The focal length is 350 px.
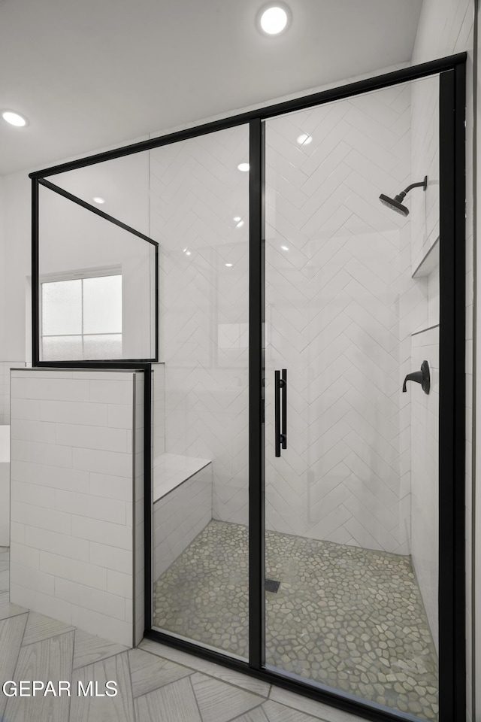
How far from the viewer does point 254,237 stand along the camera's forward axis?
126 centimetres

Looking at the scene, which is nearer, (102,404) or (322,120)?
(322,120)

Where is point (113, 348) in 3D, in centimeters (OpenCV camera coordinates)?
(-66, -6, 185)

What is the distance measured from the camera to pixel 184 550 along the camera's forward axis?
143cm

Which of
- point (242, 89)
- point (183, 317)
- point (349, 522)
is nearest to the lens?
point (349, 522)

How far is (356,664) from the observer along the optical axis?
3.89 feet

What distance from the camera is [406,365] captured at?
3.65 feet

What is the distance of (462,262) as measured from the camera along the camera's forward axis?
3.44 feet

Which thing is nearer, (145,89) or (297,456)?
(297,456)

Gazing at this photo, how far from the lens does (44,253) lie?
3033 mm

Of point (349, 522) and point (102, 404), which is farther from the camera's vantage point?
point (102, 404)

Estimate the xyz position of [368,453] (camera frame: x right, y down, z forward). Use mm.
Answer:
(413, 299, 1144)

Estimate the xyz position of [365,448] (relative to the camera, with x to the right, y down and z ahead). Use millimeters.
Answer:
(404, 283, 1146)

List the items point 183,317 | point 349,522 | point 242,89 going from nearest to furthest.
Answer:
1. point 349,522
2. point 183,317
3. point 242,89

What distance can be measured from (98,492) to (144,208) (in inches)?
52.1

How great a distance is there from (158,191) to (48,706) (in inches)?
77.6

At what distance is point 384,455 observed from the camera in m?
1.13

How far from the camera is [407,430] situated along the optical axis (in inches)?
43.7

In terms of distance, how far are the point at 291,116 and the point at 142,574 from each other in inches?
73.1

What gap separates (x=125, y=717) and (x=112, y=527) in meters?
0.60

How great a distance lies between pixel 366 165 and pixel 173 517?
4.85ft

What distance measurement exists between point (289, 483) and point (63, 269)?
107 inches

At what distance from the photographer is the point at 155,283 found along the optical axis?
1502 millimetres
